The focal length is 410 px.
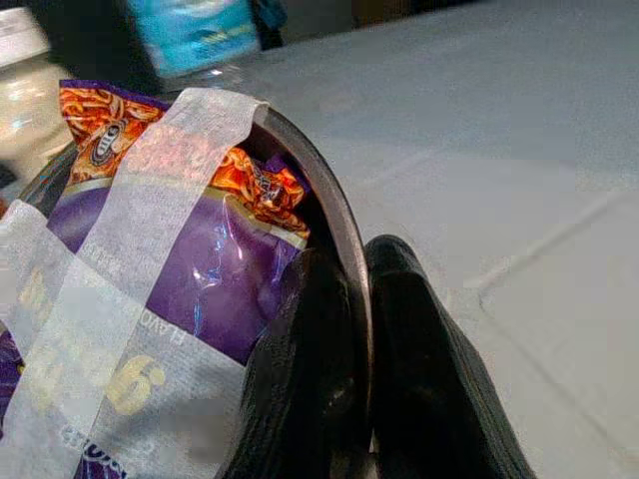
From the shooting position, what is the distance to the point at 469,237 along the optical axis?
18.6cm

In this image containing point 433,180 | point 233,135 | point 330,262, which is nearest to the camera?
point 330,262

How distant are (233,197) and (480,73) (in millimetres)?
321

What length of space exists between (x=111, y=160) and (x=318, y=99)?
32.0cm

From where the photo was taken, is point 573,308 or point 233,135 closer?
point 233,135

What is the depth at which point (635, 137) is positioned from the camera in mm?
212

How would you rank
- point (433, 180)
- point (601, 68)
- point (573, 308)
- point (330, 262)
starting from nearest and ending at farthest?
1. point (330, 262)
2. point (573, 308)
3. point (433, 180)
4. point (601, 68)

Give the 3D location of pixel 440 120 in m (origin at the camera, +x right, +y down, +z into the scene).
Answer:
(0.088, -0.083, 0.292)

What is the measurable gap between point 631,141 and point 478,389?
0.217 meters

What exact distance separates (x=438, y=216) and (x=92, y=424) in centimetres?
16.7

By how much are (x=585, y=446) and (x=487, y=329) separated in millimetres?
45

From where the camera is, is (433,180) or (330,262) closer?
(330,262)

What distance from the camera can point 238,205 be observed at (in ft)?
0.341

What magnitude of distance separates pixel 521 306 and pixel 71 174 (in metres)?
0.161

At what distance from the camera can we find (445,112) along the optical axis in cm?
30.1

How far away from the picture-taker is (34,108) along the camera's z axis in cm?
17.6

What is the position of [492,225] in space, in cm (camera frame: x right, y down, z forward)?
(8.1, -0.5, 18.8)

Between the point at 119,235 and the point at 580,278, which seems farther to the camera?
the point at 580,278

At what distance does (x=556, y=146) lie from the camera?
0.740 ft

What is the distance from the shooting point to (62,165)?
0.493 feet

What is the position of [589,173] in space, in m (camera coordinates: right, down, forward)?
(0.134, -0.031, 0.199)

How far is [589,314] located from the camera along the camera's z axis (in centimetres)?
13.7

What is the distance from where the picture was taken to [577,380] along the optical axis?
0.119 metres
